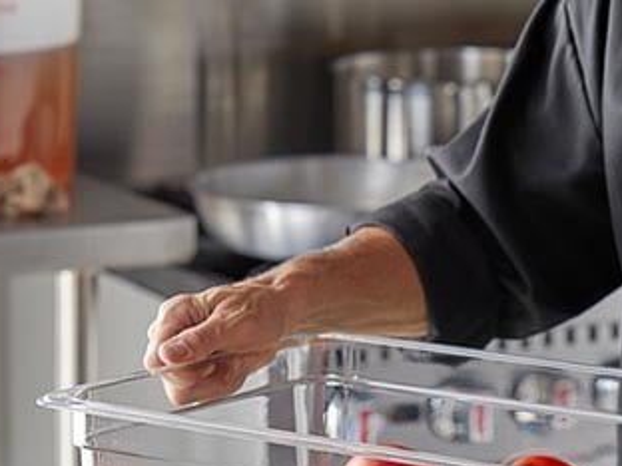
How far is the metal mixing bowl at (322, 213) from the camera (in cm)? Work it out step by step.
Endpoints: (195, 207), (432, 176)
Real size ≈ 28.1 cm
Size in pixels = sqrt((432 - 195)^2 + (207 - 176)^2) = 239 px
Focal length ≈ 4380 px
Depth = focal length * real size / size in pixels = 4380 * 28.1 / 239 = 515.0 cm
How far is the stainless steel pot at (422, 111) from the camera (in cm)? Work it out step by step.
Endpoints: (332, 73), (507, 63)
Real size ≈ 21.3 cm
Size in pixels = sqrt((507 - 332)^2 + (73 - 63)^2) = 175 px
Depth = focal length * real size / size in pixels = 4380 * 21.3 / 175 = 533.1 cm
